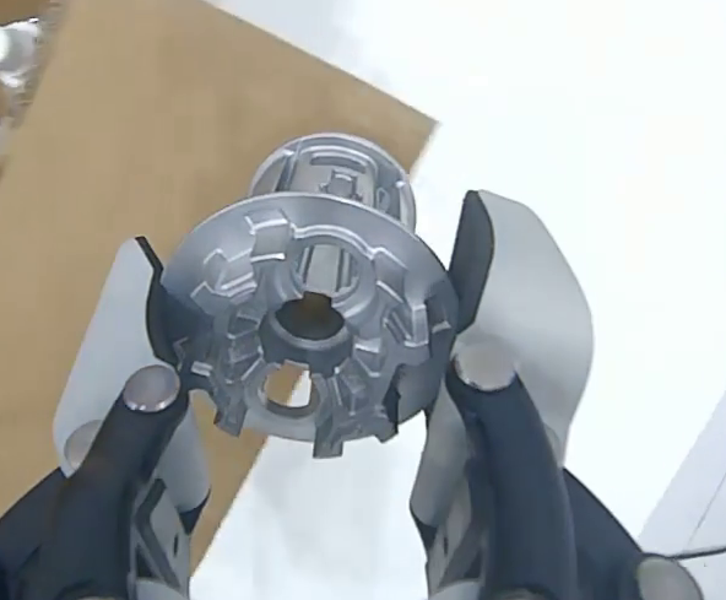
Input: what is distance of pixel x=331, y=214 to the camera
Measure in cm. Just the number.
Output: 10.6
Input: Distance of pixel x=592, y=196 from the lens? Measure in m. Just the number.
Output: 0.350
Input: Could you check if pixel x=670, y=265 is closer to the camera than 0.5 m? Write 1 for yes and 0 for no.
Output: 1
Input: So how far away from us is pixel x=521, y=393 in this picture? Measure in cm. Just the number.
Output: 8.8
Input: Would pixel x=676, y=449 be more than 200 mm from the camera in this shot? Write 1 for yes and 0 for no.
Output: 1
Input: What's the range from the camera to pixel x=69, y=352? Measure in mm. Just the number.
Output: 197
